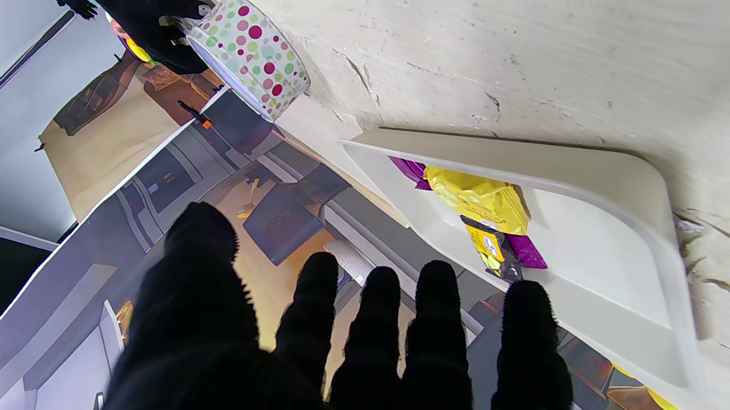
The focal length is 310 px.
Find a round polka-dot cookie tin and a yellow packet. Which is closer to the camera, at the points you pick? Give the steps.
Round polka-dot cookie tin: pixel (236, 40), depth ≈ 32.3 cm
Yellow packet: pixel (482, 198), depth ≈ 22.2 cm
Comparison: 22.2 < 32.3
Closer: yellow packet
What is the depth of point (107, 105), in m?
2.713
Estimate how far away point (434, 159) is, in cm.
20.1
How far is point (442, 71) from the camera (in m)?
0.192
